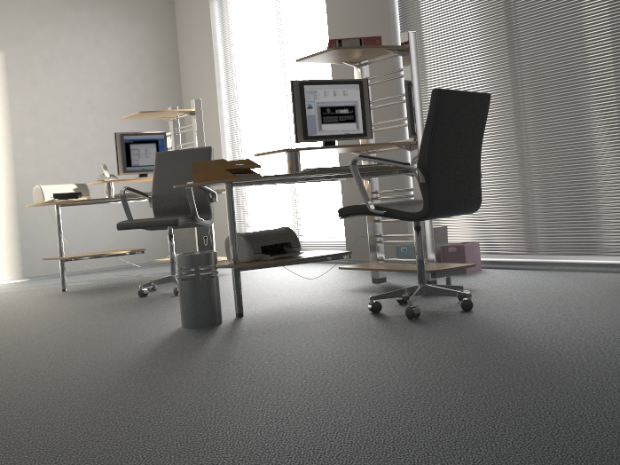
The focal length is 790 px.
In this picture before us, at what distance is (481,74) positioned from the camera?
551 cm

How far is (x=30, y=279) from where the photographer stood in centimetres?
798

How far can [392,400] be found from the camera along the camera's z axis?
230 cm

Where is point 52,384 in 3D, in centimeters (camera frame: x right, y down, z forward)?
(-94, 56, 291)

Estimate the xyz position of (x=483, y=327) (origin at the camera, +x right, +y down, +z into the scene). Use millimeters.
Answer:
(726, 397, 3308)

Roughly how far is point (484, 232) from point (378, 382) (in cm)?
330

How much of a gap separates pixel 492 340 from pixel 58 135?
247 inches

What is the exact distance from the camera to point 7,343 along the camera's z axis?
3.96 metres

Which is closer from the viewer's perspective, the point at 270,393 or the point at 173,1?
the point at 270,393

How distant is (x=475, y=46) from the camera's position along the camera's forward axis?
5529mm

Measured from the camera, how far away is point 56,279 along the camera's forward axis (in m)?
7.84

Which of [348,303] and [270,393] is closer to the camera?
[270,393]

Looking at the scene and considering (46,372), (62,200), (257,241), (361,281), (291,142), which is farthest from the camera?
(291,142)

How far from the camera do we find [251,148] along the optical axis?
317 inches

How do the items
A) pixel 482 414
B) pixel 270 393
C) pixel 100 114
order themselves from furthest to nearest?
pixel 100 114 → pixel 270 393 → pixel 482 414

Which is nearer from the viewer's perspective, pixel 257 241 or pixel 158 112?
pixel 257 241

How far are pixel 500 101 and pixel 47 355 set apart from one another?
11.2 ft

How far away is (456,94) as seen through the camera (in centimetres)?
361

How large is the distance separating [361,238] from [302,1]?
2.36 m

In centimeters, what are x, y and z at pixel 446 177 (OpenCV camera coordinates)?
(64, -26, 369)

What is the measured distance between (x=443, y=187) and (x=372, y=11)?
303 cm

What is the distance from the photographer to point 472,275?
5.19 metres

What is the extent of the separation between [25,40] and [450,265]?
548 centimetres
